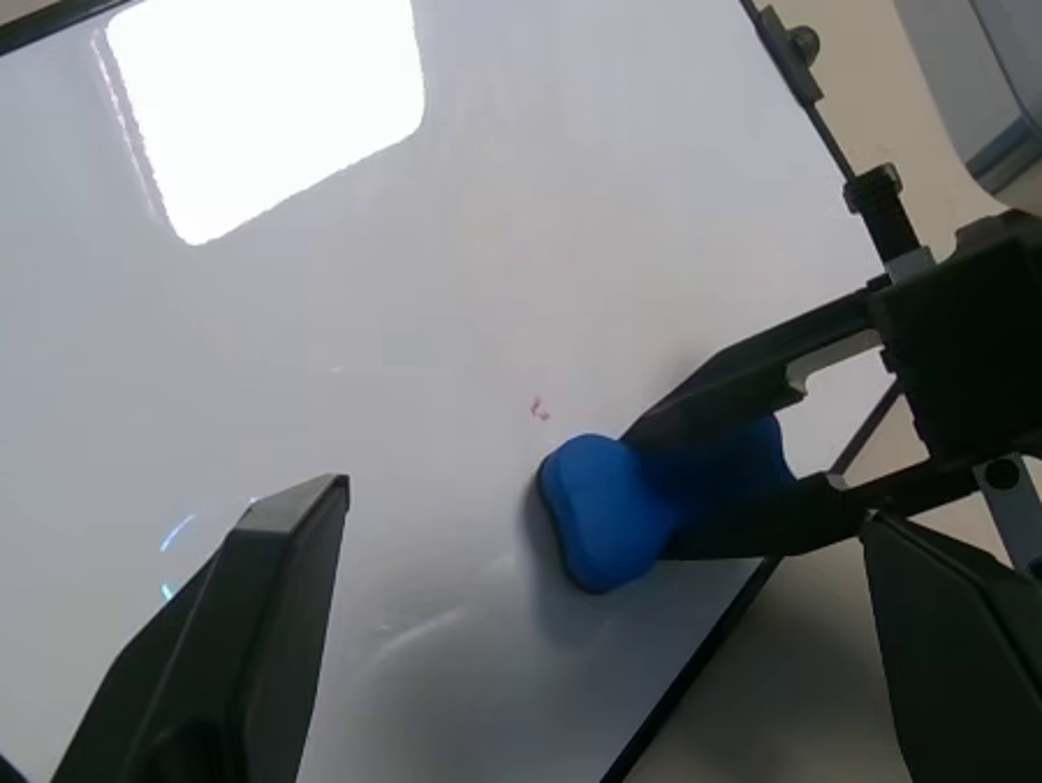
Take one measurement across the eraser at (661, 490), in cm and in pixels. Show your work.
Physical span ≈ 6.8 cm
Edge pixels: (554, 527), (782, 449)
Span in pixels = √((782 − 554)² + (527 − 449)²) = 241 px
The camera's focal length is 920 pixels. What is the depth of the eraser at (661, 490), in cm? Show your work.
Distance = focal length × physical span ÷ span in pixels = 920 × 6.8 ÷ 241 = 26.0 cm
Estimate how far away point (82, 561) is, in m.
0.182
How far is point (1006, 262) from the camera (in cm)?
18.6
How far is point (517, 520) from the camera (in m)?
0.242
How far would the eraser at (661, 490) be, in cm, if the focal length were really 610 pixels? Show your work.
Distance = focal length × physical span ÷ span in pixels = 610 × 6.8 ÷ 241 = 17.2 cm
